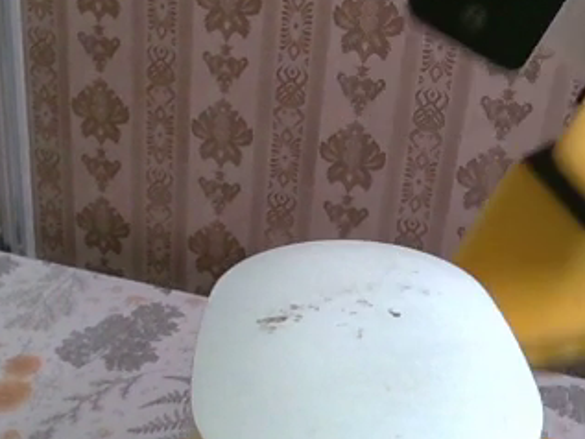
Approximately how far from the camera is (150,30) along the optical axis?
29.42 inches

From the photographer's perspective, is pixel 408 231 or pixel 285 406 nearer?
pixel 285 406

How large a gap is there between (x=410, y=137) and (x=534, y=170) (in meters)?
0.51

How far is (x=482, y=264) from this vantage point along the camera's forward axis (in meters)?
0.18

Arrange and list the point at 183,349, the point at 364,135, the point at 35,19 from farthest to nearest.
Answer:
the point at 35,19 > the point at 364,135 > the point at 183,349

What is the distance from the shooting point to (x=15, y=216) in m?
0.86

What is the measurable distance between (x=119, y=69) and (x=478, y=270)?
2.174 ft

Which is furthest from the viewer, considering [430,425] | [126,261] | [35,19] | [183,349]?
[126,261]

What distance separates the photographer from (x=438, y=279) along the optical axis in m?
0.09

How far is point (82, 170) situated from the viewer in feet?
2.74

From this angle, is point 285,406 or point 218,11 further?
point 218,11

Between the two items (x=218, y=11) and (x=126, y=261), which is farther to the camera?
(x=126, y=261)

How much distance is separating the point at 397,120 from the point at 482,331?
63.2cm

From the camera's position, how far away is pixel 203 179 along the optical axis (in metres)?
0.79

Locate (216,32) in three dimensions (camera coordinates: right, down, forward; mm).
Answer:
(-74, -187, 726)

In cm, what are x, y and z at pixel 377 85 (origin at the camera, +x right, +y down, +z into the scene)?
(8.3, -13.0, 69.5)

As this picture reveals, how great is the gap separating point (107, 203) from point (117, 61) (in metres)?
0.17

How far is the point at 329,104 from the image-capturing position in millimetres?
717

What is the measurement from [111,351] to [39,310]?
103 millimetres

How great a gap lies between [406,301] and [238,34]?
2.176 feet

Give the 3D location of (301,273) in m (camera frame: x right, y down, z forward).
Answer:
(0.001, 0.007, 0.096)

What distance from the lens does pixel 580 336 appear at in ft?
0.57

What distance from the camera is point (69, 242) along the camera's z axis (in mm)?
877
